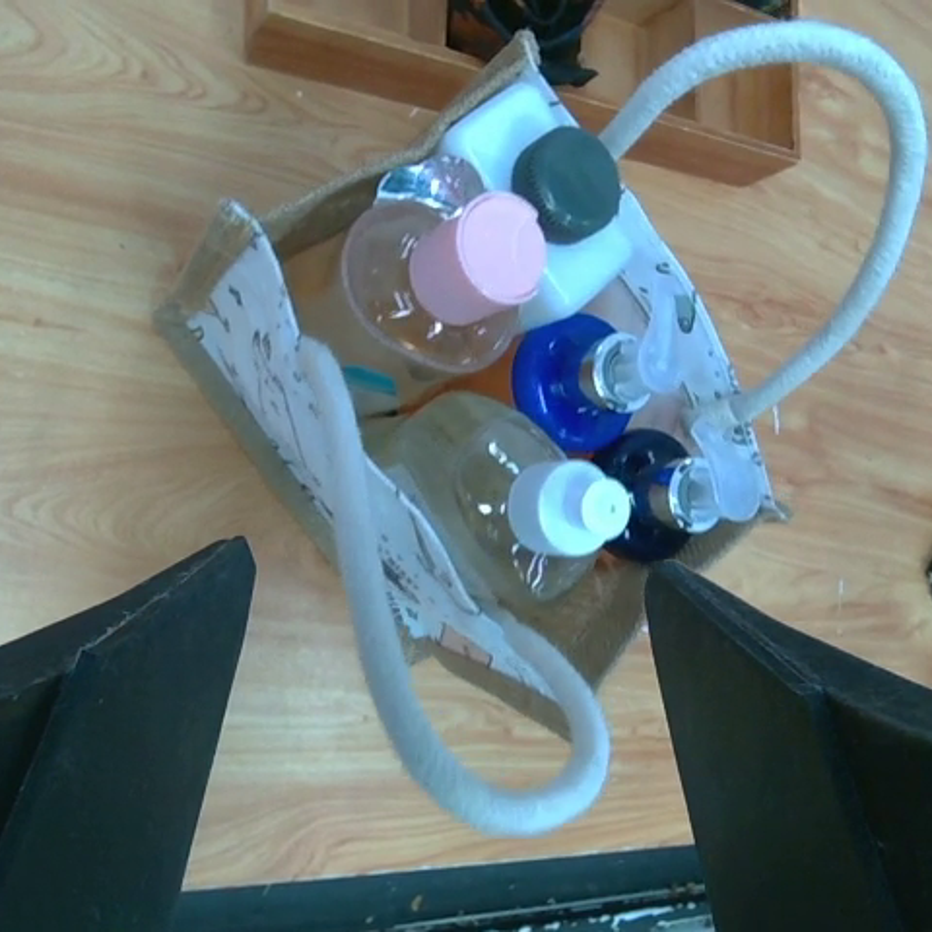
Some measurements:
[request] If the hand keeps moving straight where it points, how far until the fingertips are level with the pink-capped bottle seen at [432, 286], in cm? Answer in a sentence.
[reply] Along the tool axis, the pink-capped bottle seen at [432, 286] sits beyond the tool tip by 9.6 cm.
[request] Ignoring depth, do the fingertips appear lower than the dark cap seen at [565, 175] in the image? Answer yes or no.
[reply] Yes.
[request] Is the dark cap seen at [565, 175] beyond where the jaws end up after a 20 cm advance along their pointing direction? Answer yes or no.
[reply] No.
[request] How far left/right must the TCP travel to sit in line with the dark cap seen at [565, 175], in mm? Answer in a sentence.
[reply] In the left-right direction, the dark cap seen at [565, 175] is displaced from the claw by 34 mm right.
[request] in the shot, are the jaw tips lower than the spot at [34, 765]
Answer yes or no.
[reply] No.
